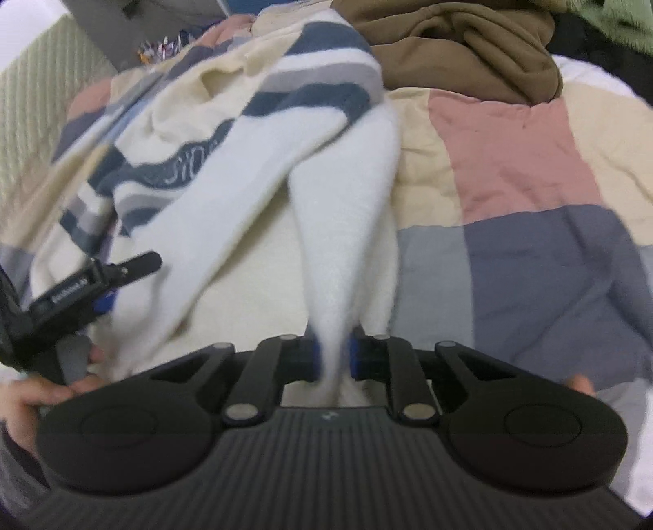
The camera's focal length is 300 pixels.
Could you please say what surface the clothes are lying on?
The clothes are lying on a bedding cover with a multicolored block pattern.

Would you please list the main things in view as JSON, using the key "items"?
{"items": ["white garment with blue and gray stripes", "brown garment", "black fabric", "green fabric", "color-block bed covering", "black gripper", "hand"]}

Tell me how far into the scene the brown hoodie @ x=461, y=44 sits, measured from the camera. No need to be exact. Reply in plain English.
Somewhere near 308 mm.

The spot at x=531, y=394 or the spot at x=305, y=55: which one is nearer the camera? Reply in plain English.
The spot at x=531, y=394 is in front.

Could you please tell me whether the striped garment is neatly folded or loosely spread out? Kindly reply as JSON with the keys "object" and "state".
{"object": "striped garment", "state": "loosely spread out"}

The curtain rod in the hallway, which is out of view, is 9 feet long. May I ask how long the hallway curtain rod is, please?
The hallway curtain rod is 9 feet long.

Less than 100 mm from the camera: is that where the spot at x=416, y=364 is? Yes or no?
Yes

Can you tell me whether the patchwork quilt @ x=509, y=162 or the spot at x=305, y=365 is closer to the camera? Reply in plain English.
Looks like the spot at x=305, y=365.

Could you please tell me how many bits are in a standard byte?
Eight bits

